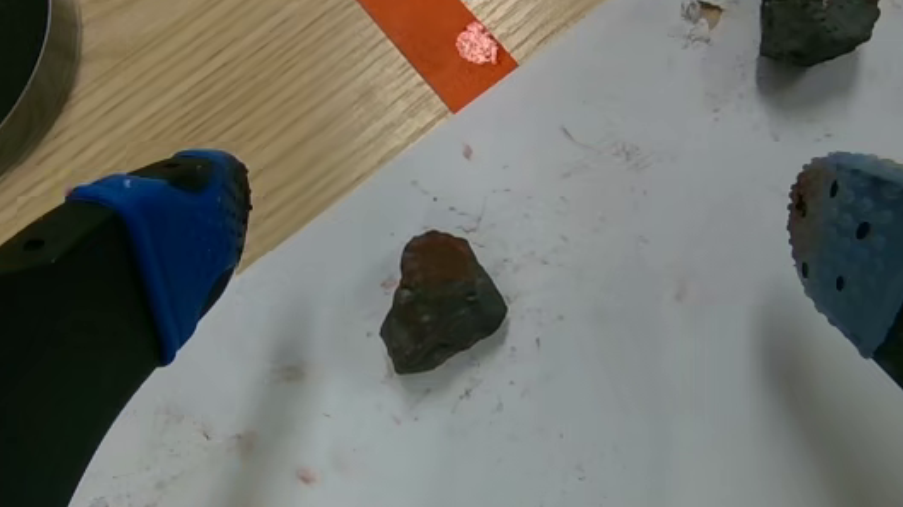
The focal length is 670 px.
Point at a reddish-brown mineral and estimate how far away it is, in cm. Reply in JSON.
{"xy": [441, 303], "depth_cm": 12.7}
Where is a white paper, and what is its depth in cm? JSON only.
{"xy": [676, 427], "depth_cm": 13.5}
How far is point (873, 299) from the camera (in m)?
0.09
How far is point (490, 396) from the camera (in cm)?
13.9
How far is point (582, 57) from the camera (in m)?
0.16
